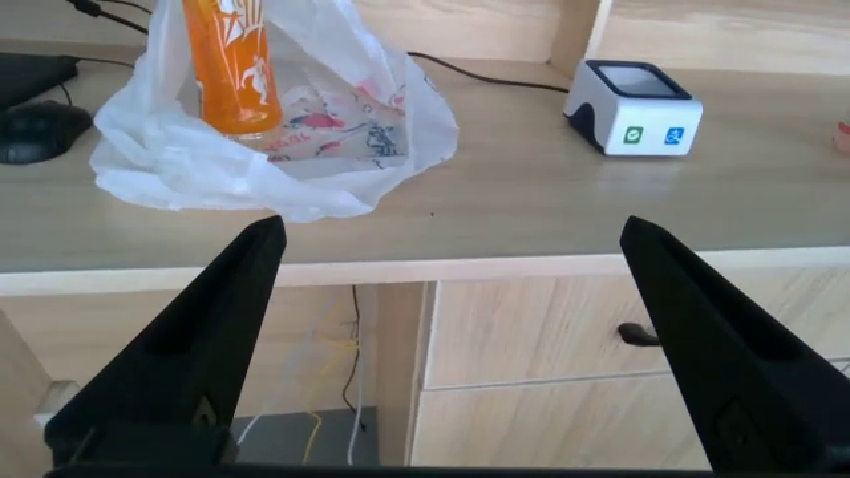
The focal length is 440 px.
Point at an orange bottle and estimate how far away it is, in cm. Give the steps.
Location: (241, 105)
Edge pixels: (197, 73), (269, 61)
Apparent size = sqrt((269 - 197)^2 + (73 - 61)^2) = 73 px
Actual size: about 6.0 cm
Distance = focal length * actual size / apparent size = 440 * 6.0 / 73 = 36.2 cm
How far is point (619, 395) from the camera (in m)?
0.447
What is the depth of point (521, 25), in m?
0.678
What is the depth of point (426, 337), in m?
0.354
